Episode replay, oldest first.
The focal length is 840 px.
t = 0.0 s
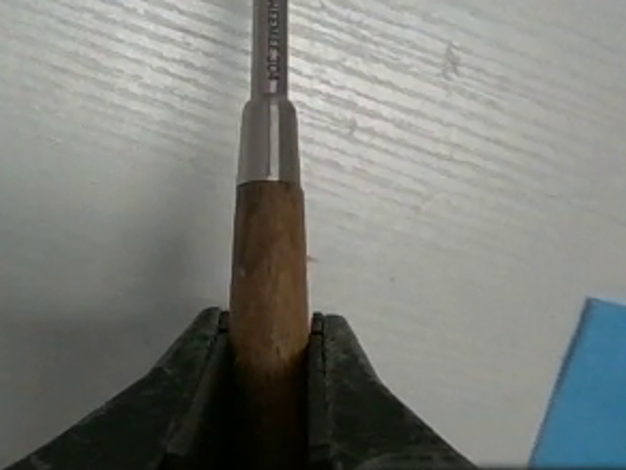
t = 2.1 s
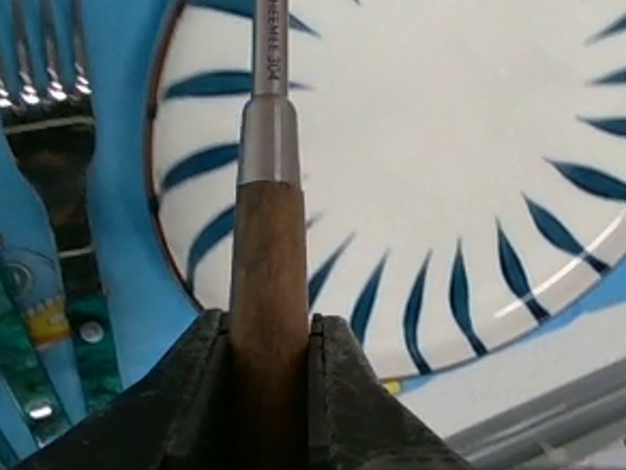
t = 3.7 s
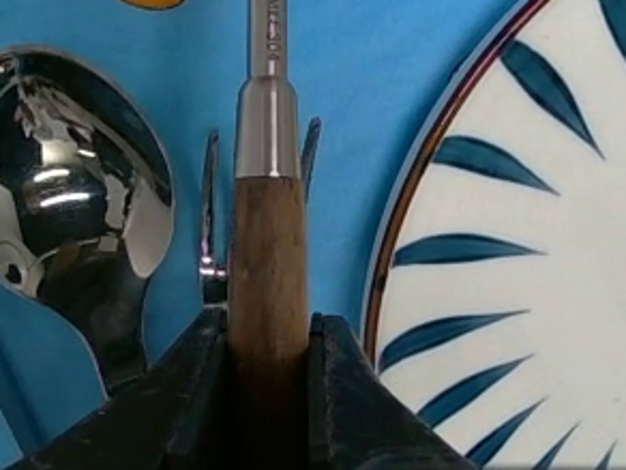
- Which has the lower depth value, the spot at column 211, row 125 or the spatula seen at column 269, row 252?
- The spatula seen at column 269, row 252.
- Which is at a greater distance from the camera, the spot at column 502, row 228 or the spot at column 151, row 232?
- The spot at column 502, row 228.
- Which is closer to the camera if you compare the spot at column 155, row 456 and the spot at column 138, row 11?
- The spot at column 155, row 456.
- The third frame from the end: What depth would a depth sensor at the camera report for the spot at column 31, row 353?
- 7 inches.
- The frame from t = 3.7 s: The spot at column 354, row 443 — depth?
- 3 inches.
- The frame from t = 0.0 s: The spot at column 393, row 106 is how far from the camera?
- 7 inches.
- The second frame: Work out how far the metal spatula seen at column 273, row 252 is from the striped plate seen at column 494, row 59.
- 6 inches.
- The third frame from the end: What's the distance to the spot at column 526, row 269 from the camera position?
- 7 inches.
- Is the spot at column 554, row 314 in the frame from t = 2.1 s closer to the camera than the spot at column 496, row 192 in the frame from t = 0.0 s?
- No.
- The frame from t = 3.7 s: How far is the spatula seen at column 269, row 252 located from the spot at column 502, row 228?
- 4 inches.
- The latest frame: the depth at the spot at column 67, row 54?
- 6 inches.
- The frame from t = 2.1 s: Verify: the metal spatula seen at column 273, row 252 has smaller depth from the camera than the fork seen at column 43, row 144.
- Yes.
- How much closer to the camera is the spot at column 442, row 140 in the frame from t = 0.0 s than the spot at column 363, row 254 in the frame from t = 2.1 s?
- 4 inches.
